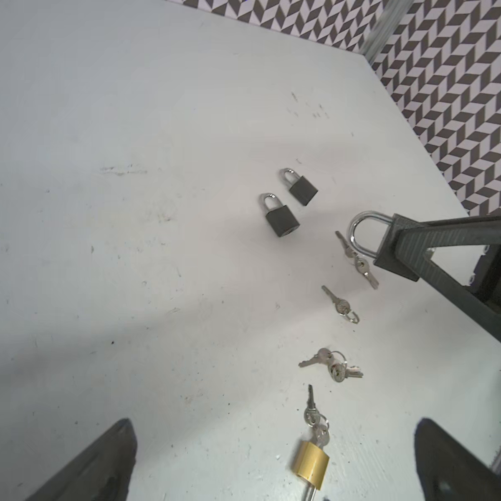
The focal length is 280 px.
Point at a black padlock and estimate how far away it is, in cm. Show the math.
Position in the image: (281, 218)
Edges: (264, 193), (290, 232)
Apparent size = sqrt((290 - 264)^2 + (232 - 193)^2) = 47 px
Actual size ≈ 5.8 cm
Distance = focal length * actual size / apparent size = 280 * 5.8 / 47 = 34.6 cm
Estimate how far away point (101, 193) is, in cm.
25.2
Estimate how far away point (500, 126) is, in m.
0.55
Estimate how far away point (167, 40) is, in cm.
38.4
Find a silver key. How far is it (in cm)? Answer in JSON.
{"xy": [342, 305], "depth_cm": 31.6}
